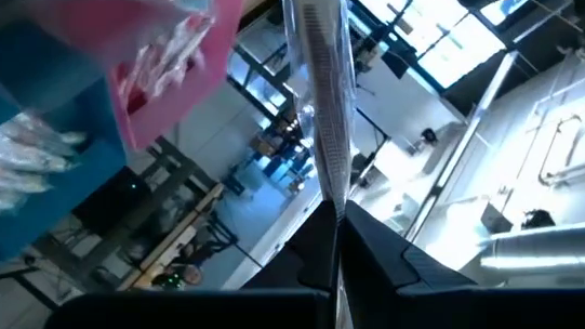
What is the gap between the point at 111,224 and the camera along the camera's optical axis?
8.370ft

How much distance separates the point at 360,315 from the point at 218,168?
4401mm

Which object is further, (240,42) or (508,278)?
(240,42)

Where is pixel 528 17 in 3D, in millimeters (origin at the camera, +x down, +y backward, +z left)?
(-1643, -3742, -2644)

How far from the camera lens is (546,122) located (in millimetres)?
3343

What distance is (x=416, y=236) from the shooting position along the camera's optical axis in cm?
367.5

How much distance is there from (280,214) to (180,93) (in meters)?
3.806

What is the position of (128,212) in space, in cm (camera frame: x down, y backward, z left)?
(34.5, -259.8, 117.6)

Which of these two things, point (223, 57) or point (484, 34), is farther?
point (484, 34)

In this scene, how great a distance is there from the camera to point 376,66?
433.0cm

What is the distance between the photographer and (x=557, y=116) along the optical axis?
3299mm

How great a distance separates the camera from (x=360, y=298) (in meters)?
0.079

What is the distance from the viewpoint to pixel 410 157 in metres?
4.776

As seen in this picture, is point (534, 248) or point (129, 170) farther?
point (129, 170)

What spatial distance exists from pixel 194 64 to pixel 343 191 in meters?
0.531

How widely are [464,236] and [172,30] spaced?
3.222 metres

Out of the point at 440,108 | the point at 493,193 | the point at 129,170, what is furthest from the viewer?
the point at 440,108

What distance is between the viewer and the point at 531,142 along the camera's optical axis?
3323mm

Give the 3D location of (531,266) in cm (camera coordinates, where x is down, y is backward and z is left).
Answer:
(65.6, -216.5, -153.0)

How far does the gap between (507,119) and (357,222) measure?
4587mm

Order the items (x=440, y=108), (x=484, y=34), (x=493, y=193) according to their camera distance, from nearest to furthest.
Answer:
1. (x=493, y=193)
2. (x=484, y=34)
3. (x=440, y=108)

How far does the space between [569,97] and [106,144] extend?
4.213 m

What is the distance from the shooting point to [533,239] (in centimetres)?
223.2
